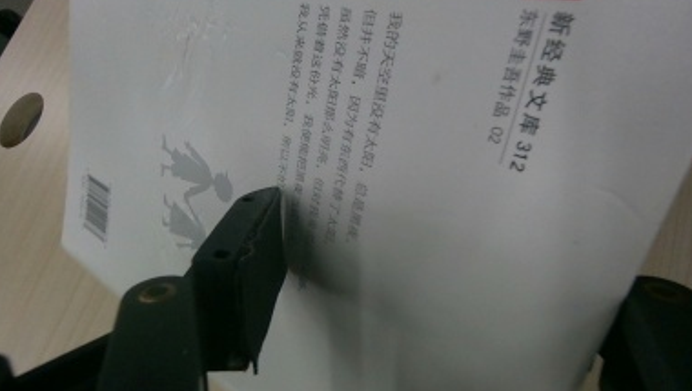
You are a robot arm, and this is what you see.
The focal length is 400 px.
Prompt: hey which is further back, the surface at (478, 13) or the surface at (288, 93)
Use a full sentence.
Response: Ranking the surface at (478, 13) and the surface at (288, 93) by depth, the farther comes out as the surface at (288, 93).

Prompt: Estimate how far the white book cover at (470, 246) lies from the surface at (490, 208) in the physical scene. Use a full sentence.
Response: In the real scene, the surface at (490, 208) and the white book cover at (470, 246) are separated by 1 cm, point to point.

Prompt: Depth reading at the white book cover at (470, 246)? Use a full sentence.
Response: The distance between the lens and the white book cover at (470, 246) is 8 cm.

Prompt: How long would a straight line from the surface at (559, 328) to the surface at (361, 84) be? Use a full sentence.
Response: As the crow flies, the surface at (559, 328) to the surface at (361, 84) is 6 cm.

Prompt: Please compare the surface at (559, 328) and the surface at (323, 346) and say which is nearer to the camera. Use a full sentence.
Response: Between the surface at (323, 346) and the surface at (559, 328), the nearer to the camera turns out to be the surface at (559, 328).

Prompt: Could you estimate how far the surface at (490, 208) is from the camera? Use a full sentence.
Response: From the look of it, the surface at (490, 208) is 8 cm from the camera.

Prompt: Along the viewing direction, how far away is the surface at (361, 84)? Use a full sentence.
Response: The camera is separated from the surface at (361, 84) by 9 cm.

